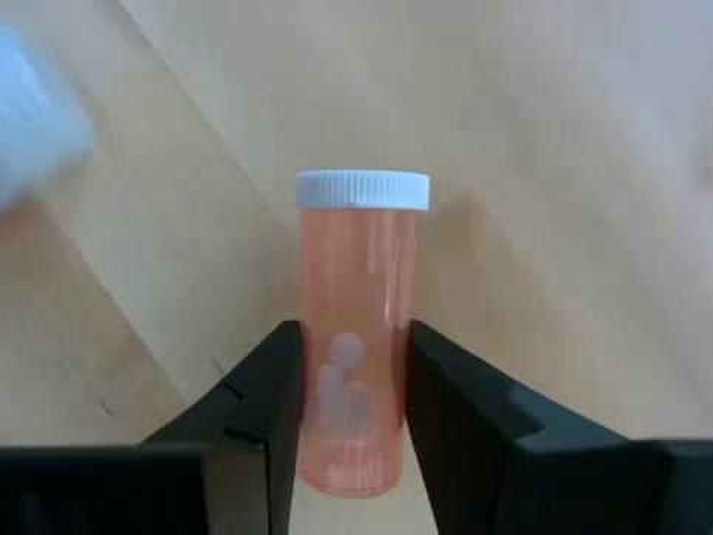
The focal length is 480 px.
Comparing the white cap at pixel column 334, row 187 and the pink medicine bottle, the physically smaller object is the white cap.
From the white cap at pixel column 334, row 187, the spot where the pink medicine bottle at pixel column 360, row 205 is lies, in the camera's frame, 5 millimetres right, 3 millimetres down and 0 millimetres back.
